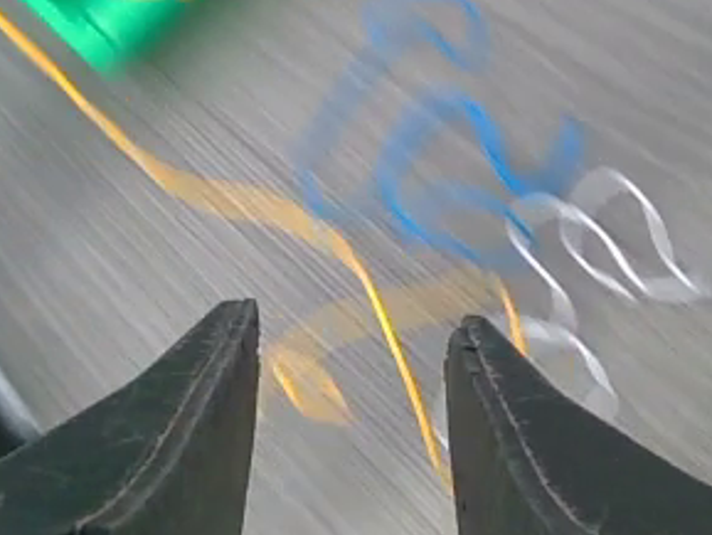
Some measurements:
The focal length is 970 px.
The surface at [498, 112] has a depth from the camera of 40 centimeters.
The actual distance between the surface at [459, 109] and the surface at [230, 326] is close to 29 centimeters.
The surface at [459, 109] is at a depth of 41 centimeters.
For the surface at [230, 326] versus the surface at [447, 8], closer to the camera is the surface at [230, 326].
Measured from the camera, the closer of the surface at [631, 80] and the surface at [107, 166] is the surface at [631, 80].
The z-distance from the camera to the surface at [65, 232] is 48 centimeters.
